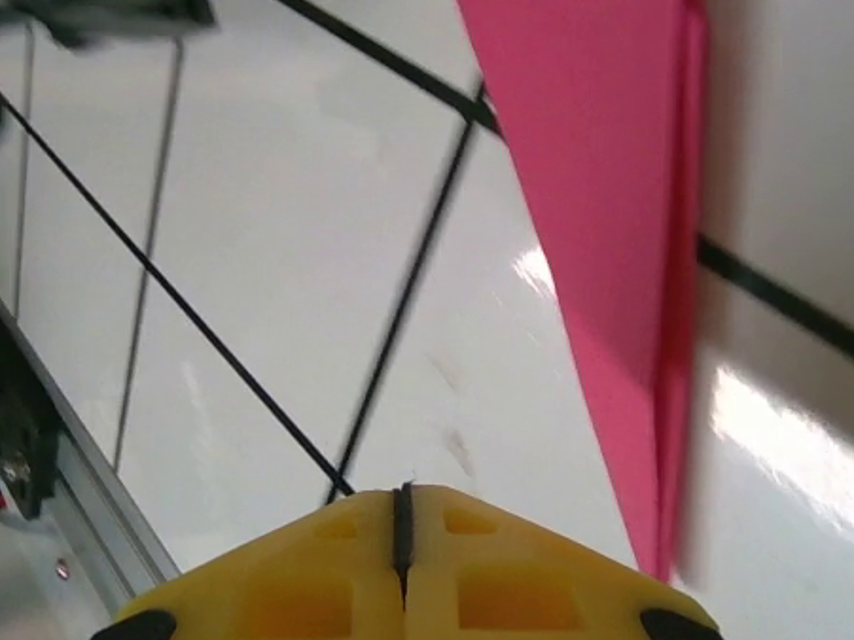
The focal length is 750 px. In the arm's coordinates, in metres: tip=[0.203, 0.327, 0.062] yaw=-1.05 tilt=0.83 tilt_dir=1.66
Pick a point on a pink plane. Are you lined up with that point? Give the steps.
Pink plane: pixel (597, 76)
Going straight down, the gripper lands at: (607, 422)
Offset right in the picture ≈ -0.002 m
Offset up in the picture ≈ 0.057 m
Picture right, in the arm's axes = (cos(yaw), sin(yaw)) = (cos(-1.05), sin(-1.05)) = (0.498, -0.867)
Picture up, in the arm's axes = (-sin(yaw), cos(yaw)) = (0.867, 0.498)
Move = offset right × picture right + offset up × picture up = -0.002 × (0.498, -0.867) + 0.057 × (0.867, 0.498) = (0.048, 0.030) m
Goal = tip + move = (0.203, 0.327) + (0.048, 0.030) = (0.251, 0.357) m
Distance to move = √(0.048² + 0.030²) = 0.057 m
Lined up (within 0.02 m)? 0.057 ≥ 0.02, so no
